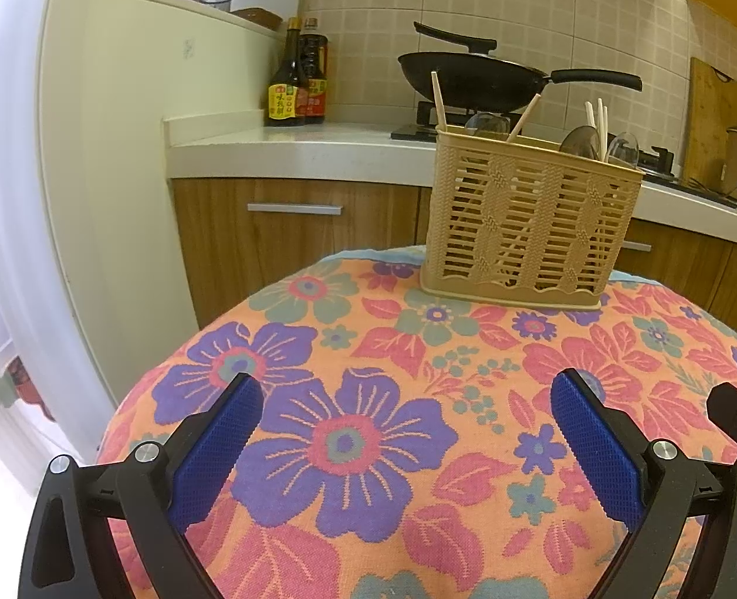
The range from the camera to the floral tablecloth at (383, 355) is 10.0 in.
The utensil basket at (532, 228) sits 10.7 in from the camera.
A string stretched from the utensil basket at (532, 228) to the floral tablecloth at (383, 355) would measure 6.3 in.
Between point (675, 168) and point (474, 503), the one closer to the camera is point (474, 503).
From where the picture was taken, point (684, 352) is about 9.5 in away.
Point (244, 416) sits 3.9 in from the camera.
A string stretched from point (383, 542) to point (244, 416) would measure 3.8 in.
In camera coordinates, point (383, 542) has a depth of 5.5 in.
